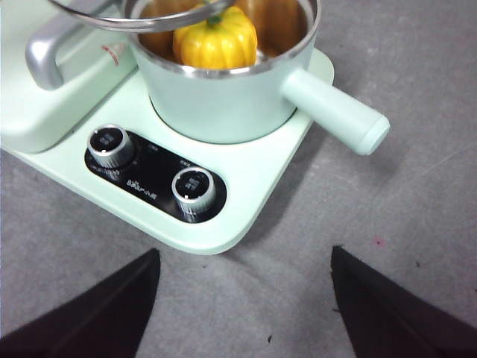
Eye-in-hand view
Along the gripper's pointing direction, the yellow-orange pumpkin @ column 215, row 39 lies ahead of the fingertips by 22.3 centimeters.
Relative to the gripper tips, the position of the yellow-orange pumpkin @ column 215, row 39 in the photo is higher.
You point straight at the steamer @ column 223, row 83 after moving 1.5 centimeters left and 4.8 centimeters up.
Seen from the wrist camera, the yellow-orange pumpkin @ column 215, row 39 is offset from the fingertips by 2.6 centimeters left.
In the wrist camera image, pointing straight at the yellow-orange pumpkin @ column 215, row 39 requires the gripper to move up.
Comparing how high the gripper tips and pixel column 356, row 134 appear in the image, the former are lower.
